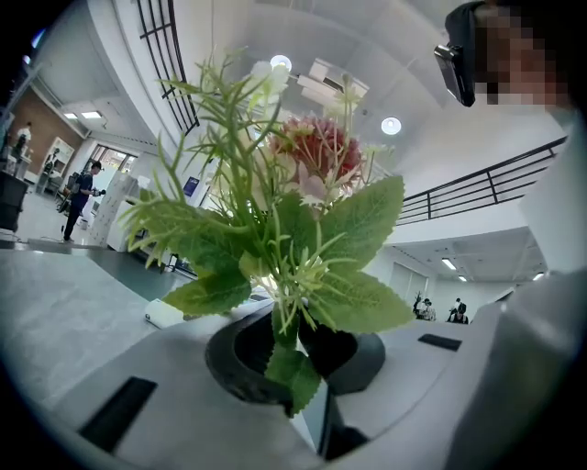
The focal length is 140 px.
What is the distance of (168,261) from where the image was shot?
235.0 cm

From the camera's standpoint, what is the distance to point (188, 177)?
2.697 metres

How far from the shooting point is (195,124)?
2.736 metres

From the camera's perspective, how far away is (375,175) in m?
4.105

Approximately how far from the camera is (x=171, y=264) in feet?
7.991

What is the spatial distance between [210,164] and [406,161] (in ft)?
19.487

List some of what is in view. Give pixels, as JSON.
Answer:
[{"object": "flowers", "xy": [312, 165]}, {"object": "grey counter", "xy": [55, 312]}]

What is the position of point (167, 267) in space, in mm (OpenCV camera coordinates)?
(-2637, 738, 2344)

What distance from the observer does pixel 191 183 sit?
2.708 metres

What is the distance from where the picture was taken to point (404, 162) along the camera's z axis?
367.5 cm

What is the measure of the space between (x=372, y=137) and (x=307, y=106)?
2.371 m

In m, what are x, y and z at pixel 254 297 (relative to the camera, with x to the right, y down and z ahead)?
(-0.867, 1.551, 3.087)

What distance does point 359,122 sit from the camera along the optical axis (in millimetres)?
3423
